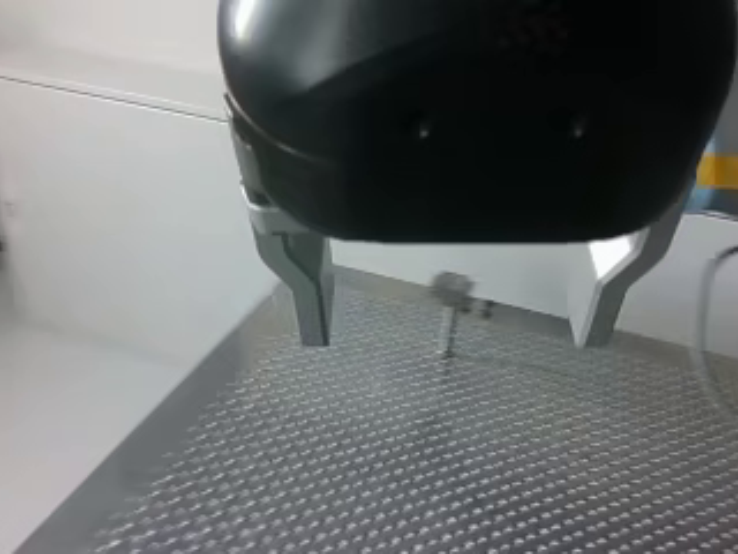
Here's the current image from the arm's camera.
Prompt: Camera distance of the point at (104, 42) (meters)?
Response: 1.80

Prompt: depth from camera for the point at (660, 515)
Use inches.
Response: 25

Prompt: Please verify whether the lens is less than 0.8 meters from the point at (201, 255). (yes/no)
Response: no

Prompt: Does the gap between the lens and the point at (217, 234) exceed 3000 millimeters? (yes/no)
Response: no

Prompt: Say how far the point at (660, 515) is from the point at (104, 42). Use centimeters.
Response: 169

